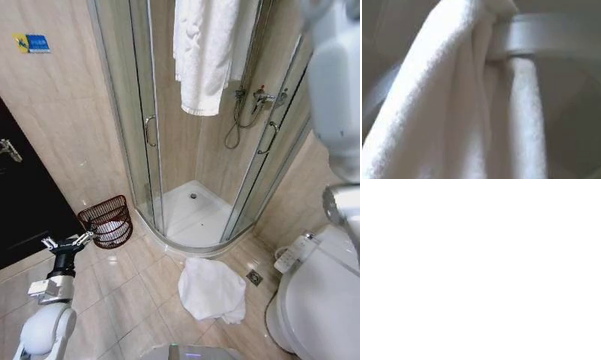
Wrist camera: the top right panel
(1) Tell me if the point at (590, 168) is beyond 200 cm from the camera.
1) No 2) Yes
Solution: 1)
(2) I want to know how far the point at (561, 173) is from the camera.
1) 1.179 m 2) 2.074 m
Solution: 1)
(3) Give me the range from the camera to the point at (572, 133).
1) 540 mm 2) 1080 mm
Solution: 2)
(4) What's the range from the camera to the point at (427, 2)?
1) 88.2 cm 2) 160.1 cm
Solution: 1)
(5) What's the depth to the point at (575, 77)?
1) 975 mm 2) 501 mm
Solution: 1)
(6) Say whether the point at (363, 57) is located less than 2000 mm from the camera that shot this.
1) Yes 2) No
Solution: 1)
